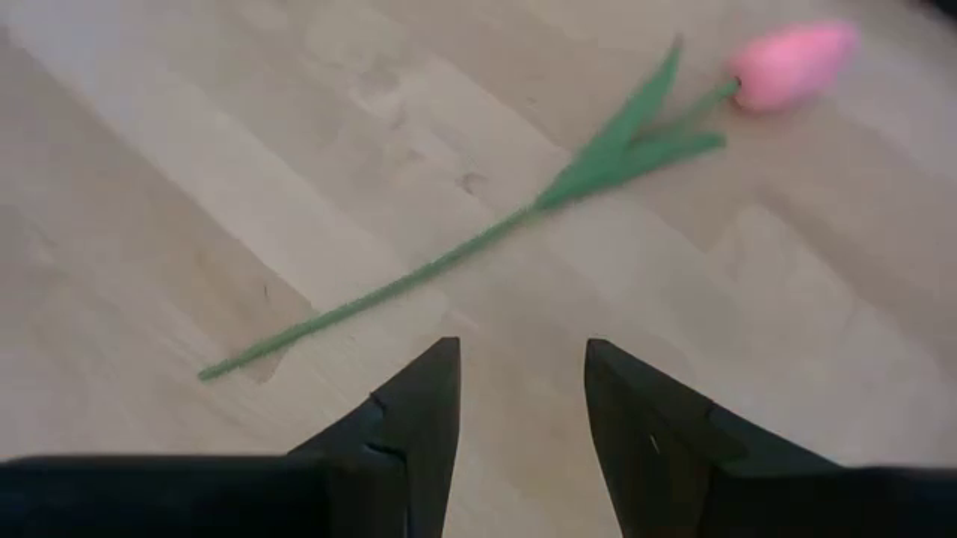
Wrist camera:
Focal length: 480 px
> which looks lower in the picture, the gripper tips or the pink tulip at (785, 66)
The gripper tips
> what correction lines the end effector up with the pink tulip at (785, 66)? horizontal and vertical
Right by 125 millimeters and up by 66 millimeters
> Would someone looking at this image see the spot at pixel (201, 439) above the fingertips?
No
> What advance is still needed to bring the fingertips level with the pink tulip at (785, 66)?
Approx. 136 millimeters
